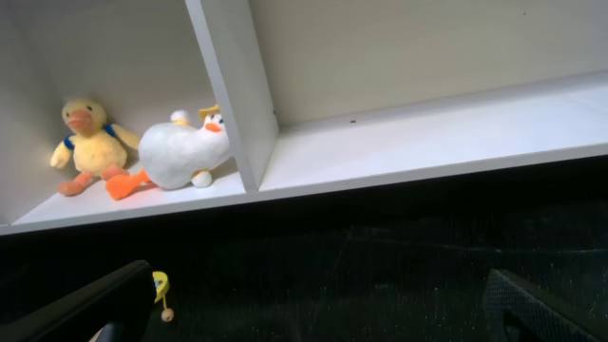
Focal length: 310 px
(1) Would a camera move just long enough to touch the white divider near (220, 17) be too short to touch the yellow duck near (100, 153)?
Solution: yes
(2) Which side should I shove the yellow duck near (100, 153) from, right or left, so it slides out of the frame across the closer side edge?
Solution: right
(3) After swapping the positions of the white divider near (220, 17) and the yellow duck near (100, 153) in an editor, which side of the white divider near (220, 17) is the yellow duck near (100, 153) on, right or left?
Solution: right
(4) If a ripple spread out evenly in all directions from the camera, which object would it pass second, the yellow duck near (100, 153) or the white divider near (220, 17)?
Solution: the yellow duck
